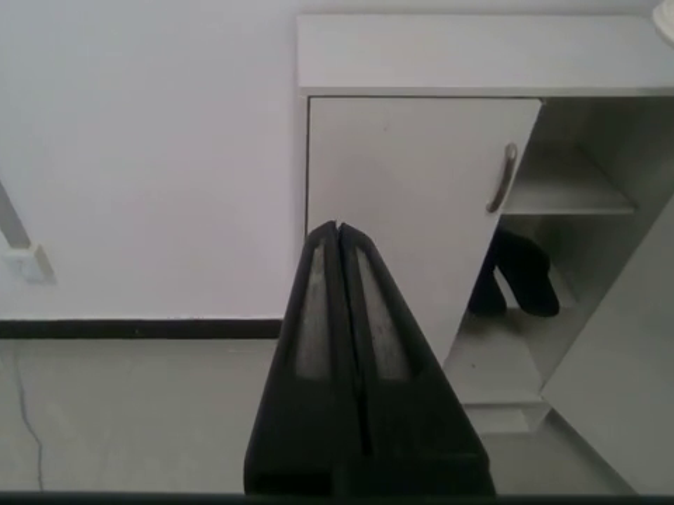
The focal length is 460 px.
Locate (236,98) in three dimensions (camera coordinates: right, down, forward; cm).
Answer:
(-15.0, -22.8, 67.3)

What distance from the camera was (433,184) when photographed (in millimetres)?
495

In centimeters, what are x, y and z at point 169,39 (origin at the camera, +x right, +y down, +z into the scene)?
(-23.0, -29.0, 61.2)

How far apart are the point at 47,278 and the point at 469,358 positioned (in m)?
0.843

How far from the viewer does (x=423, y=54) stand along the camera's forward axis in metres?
0.471

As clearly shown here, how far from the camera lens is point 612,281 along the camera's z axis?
0.687 meters

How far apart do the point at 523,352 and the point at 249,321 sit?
0.559m

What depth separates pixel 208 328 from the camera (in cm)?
100.1

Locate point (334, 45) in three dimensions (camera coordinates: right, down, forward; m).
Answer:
(-0.004, -0.217, 0.484)

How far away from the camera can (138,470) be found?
815mm

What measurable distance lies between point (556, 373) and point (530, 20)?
1.805 feet

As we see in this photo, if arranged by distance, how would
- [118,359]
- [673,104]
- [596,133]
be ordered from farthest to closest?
1. [118,359]
2. [596,133]
3. [673,104]

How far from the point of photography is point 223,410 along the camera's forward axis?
35.91 inches

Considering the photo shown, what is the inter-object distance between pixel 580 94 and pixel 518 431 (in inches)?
28.47

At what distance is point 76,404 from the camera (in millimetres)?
892

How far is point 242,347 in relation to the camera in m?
1.016

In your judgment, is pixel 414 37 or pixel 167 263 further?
pixel 167 263

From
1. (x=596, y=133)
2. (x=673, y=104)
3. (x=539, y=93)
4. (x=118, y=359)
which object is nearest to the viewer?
(x=539, y=93)

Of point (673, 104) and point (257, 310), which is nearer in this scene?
point (673, 104)

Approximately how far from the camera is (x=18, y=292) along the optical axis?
0.890 meters

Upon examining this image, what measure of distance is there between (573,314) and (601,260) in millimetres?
113

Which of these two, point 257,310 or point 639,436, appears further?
point 257,310

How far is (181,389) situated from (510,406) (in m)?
0.667
